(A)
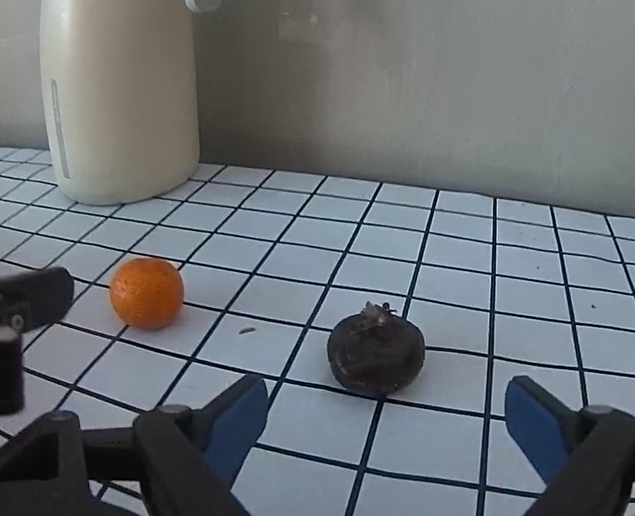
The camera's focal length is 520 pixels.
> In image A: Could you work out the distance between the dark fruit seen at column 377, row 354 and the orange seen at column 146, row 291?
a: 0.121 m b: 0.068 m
a
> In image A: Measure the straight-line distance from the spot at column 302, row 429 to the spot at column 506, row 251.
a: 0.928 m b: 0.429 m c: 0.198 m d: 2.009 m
c
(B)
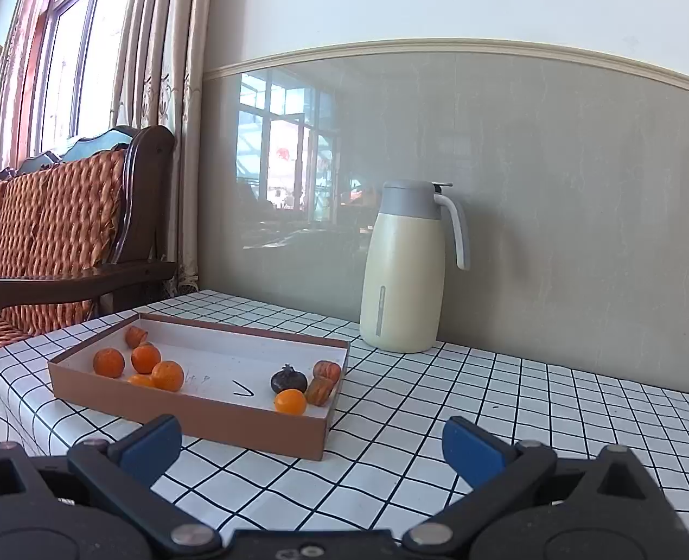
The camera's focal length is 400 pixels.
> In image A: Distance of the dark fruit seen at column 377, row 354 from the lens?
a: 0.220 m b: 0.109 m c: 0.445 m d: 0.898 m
a
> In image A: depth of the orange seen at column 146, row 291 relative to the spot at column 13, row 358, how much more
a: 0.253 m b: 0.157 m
b
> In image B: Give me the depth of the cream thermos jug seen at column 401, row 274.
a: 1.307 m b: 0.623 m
b
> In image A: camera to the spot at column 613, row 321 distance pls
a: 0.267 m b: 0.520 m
a
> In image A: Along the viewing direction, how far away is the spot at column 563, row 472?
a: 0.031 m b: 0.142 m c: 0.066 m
c
